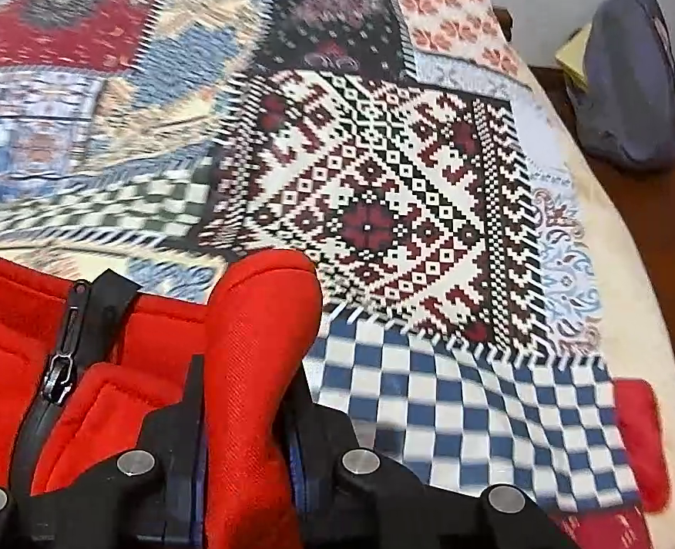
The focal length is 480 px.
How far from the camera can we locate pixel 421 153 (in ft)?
1.092

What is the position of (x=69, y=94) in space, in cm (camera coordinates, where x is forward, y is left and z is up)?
(38.9, 25.9, 18.1)

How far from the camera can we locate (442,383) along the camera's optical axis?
0.765 ft

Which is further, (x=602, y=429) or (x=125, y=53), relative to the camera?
(x=125, y=53)

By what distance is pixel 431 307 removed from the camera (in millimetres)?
283

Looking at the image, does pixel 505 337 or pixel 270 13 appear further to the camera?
pixel 270 13

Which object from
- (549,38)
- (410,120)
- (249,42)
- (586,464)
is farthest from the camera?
(549,38)

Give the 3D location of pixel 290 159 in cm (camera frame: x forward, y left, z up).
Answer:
(32.2, 3.1, 8.0)

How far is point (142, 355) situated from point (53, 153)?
320mm

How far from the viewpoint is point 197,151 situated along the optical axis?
328 mm

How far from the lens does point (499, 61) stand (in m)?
0.407

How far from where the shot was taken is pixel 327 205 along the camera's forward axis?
1.042ft

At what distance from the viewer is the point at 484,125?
0.350 meters

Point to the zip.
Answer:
[57,369]

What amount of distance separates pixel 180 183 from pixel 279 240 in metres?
0.088

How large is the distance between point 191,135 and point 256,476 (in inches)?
12.50

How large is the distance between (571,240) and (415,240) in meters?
0.118

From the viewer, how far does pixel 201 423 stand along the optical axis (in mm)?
87
